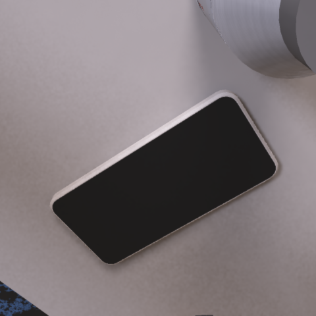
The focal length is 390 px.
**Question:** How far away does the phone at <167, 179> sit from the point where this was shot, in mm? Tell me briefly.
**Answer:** Measured from the camera, the phone at <167, 179> is 255 mm away.

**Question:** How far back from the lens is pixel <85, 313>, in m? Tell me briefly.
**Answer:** Pixel <85, 313> lies at roughly 0.322 m from the camera.

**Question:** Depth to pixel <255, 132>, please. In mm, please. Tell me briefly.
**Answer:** The distance between the lens and pixel <255, 132> is 240 mm.

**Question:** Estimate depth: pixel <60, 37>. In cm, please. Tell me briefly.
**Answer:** The range from the camera to pixel <60, 37> is 22.3 cm.

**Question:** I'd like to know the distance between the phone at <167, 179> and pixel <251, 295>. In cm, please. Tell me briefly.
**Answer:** The distance separating the phone at <167, 179> and pixel <251, 295> is roughly 13.2 cm.

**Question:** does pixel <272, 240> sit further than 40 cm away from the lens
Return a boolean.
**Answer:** False

